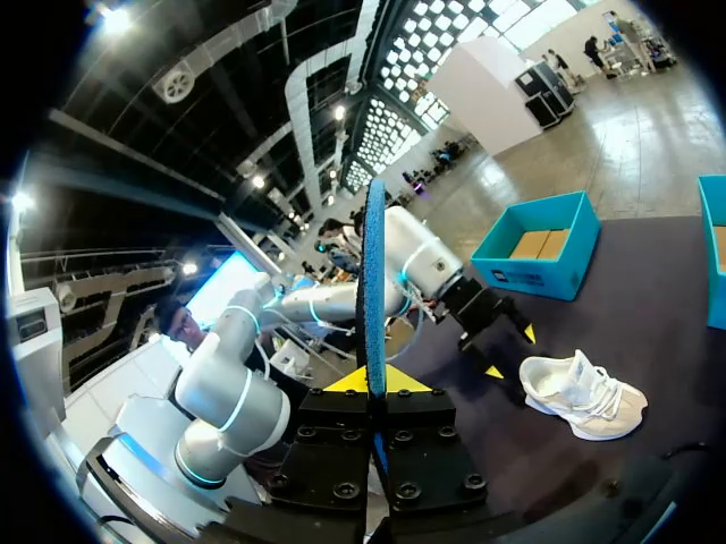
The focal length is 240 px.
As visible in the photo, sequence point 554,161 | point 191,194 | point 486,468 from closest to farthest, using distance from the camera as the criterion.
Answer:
point 486,468 → point 554,161 → point 191,194

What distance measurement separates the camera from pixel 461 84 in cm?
389.4

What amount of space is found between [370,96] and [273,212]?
193.91 inches

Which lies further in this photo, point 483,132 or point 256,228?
point 256,228

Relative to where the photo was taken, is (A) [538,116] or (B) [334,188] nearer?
(A) [538,116]

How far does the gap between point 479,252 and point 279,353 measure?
14.760ft

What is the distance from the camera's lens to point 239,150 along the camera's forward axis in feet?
15.106

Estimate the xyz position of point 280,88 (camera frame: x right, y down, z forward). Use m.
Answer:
(-2.238, -4.311, 3.796)

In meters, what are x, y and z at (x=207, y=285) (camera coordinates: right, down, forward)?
(-1.320, 0.049, 1.486)

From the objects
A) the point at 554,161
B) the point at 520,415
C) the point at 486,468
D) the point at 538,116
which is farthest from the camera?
the point at 538,116

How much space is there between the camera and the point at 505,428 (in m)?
0.388

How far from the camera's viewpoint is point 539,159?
3.105 meters

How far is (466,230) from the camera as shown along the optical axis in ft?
11.574

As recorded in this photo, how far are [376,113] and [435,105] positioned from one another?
1995 millimetres

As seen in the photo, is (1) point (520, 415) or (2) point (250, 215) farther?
(2) point (250, 215)

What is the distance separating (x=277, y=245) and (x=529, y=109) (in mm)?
8005

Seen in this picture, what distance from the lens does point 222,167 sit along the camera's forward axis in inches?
181.36

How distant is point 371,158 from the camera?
7346 mm

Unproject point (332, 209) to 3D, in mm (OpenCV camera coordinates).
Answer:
(-1439, -2159, 7104)

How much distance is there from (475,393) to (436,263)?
14.88 inches

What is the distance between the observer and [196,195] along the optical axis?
456.2 centimetres

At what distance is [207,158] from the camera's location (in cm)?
394.9

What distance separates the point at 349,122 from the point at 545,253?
7.989m
